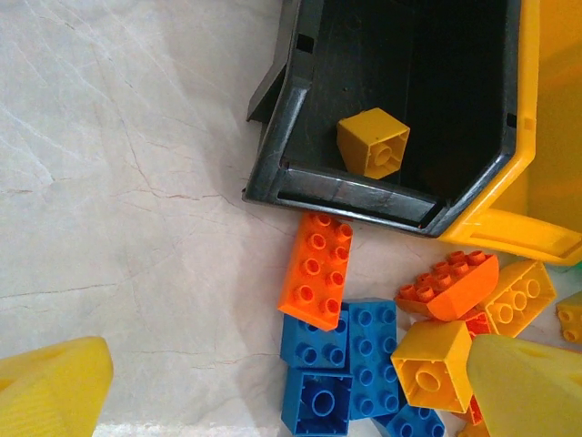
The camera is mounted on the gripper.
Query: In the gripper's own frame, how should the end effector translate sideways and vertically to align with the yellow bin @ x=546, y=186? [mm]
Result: right 199 mm, then down 23 mm
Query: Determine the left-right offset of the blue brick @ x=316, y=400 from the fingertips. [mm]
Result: right 16 mm
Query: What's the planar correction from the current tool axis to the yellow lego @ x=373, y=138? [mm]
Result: right 49 mm, then up 25 mm
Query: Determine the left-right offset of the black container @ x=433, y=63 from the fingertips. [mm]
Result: right 96 mm
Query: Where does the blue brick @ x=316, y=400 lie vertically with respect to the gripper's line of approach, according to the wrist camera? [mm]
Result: down 99 mm
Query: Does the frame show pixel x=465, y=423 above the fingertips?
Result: no
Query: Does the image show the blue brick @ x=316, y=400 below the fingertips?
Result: yes
